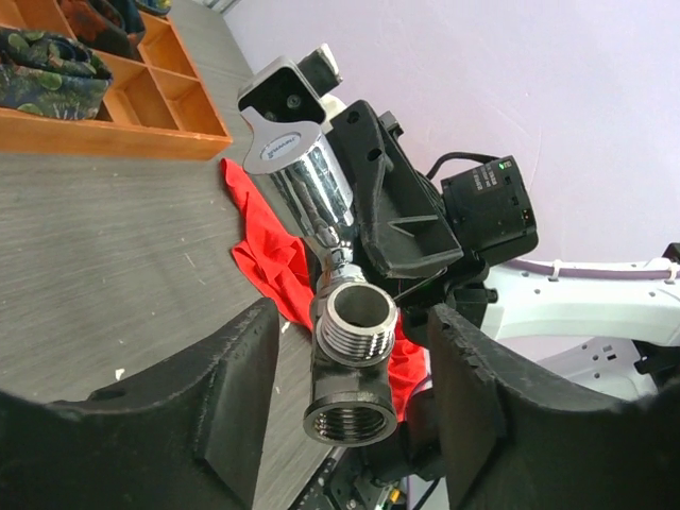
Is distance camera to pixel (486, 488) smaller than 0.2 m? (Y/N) Y
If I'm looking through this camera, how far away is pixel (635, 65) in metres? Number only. 0.637
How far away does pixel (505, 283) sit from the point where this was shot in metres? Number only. 0.359
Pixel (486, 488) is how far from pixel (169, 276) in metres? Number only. 0.429
